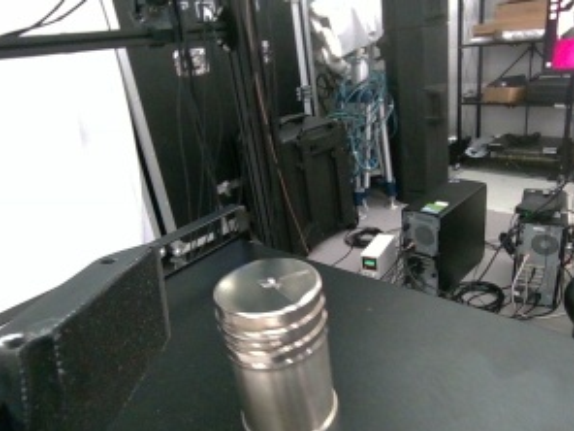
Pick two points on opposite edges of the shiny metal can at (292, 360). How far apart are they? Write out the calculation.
Actual size ≈ 3.7 cm
Endpoints: (232, 368), (329, 356)
Apparent size = sqrt((329 - 232)^2 + (368 - 356)^2) = 98 px
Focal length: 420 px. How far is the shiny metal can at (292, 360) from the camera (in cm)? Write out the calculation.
Distance = focal length * actual size / apparent size = 420 * 3.7 / 98 = 15.9 cm
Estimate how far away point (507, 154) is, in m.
2.790
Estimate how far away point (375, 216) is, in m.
2.447
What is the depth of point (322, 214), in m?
2.066
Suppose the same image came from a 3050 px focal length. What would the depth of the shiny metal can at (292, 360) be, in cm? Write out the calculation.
Distance = focal length * actual size / apparent size = 3050 * 3.7 / 98 = 115.2 cm
